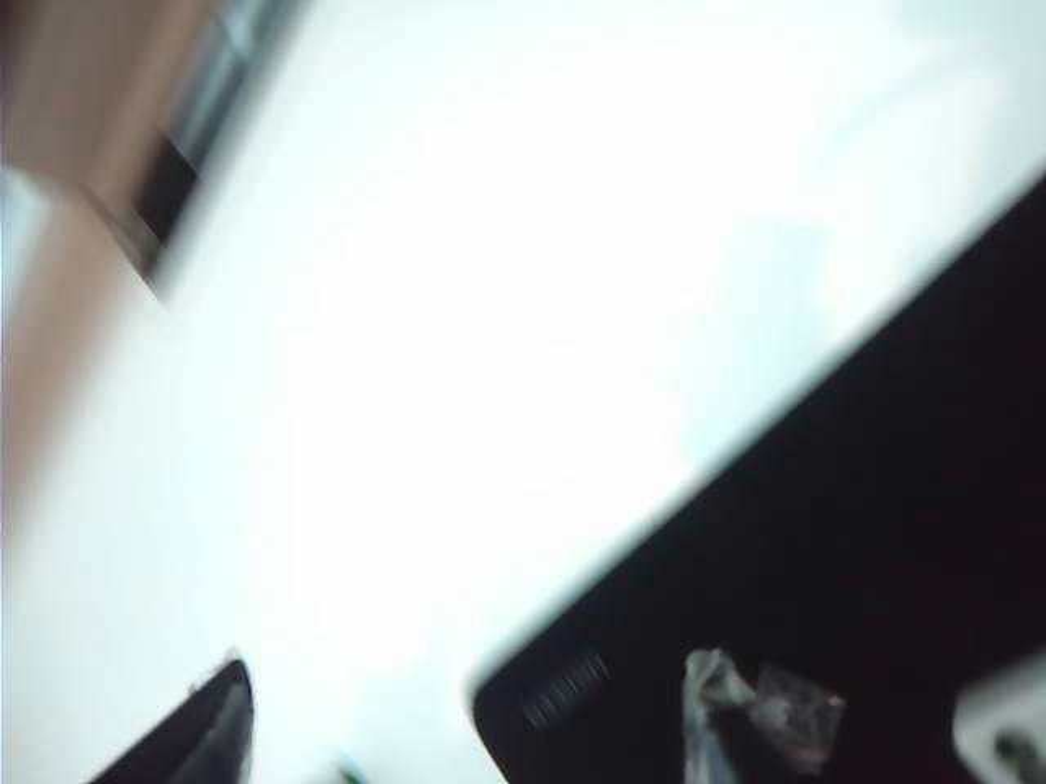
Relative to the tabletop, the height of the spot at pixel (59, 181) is 1.0 in.
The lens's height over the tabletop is 7.9 in.
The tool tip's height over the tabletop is 5.0 in.
